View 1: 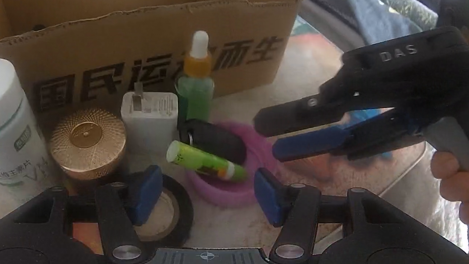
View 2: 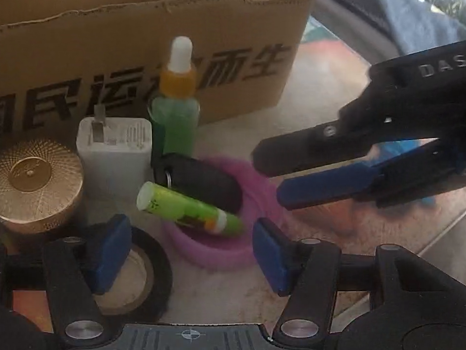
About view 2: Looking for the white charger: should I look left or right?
left
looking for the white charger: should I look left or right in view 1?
left
